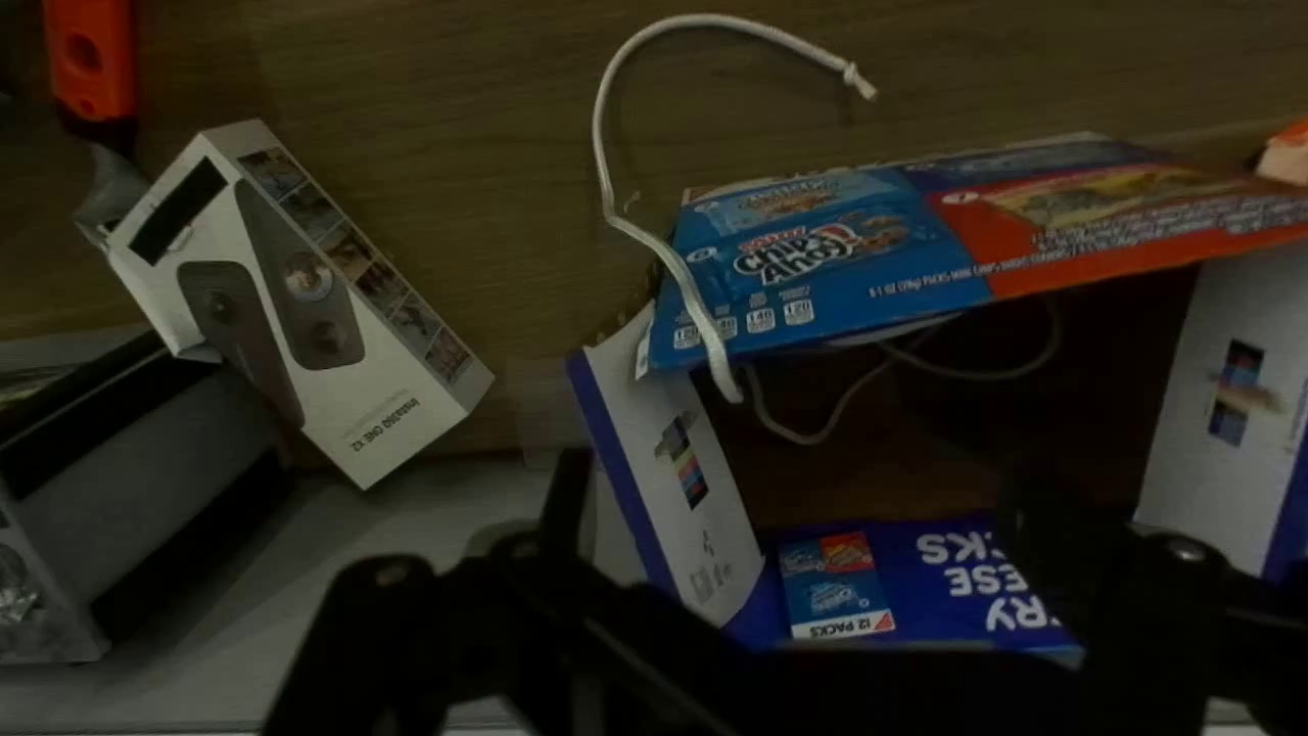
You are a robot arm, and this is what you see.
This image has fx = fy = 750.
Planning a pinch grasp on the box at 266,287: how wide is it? 122 millimetres
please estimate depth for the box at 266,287 475 millimetres
